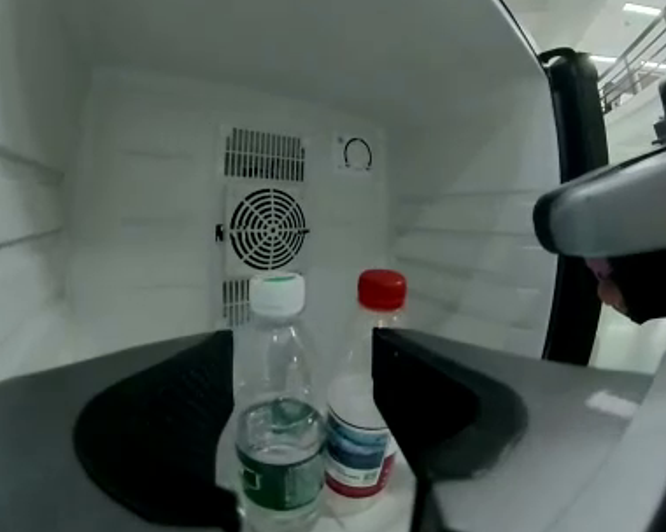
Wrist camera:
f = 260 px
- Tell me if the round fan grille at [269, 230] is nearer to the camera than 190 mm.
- No
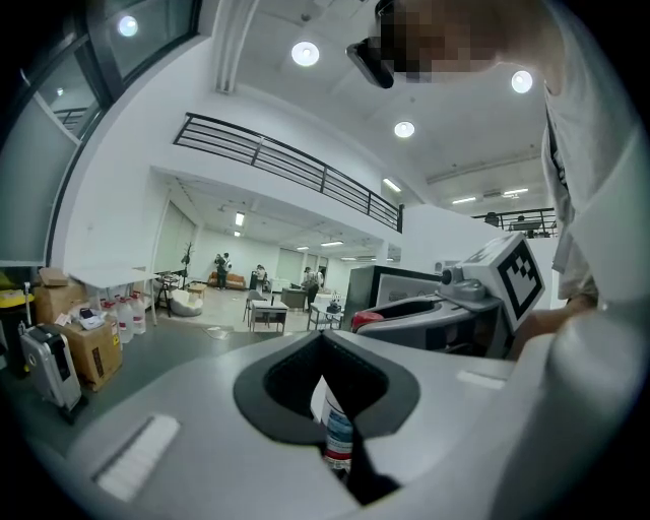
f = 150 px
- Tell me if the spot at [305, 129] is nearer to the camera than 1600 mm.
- No
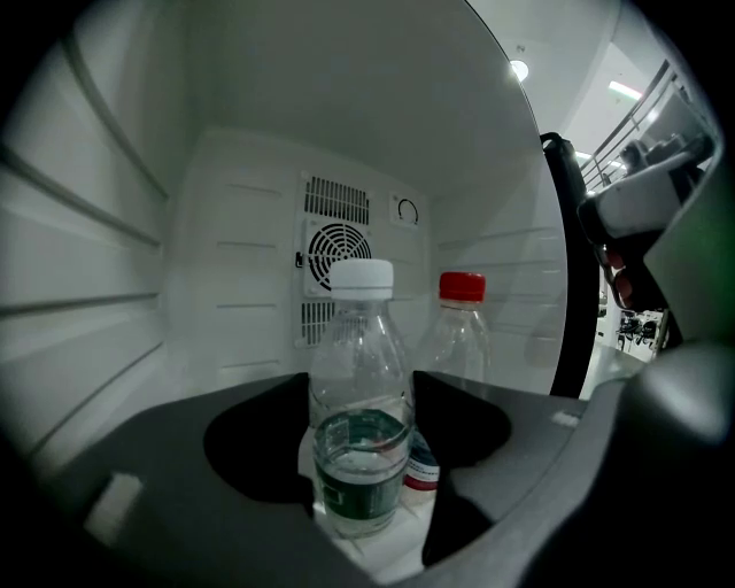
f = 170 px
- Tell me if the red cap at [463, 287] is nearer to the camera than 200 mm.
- Yes
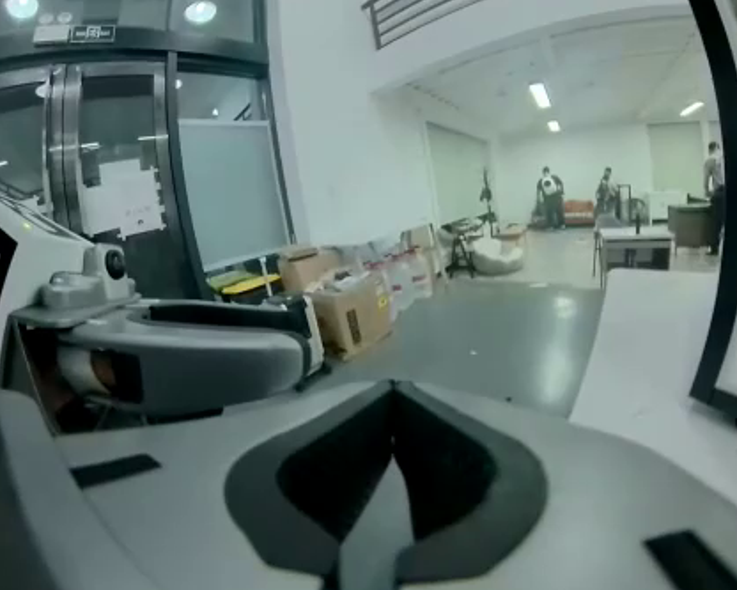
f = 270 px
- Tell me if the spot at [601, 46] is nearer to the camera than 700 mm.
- No
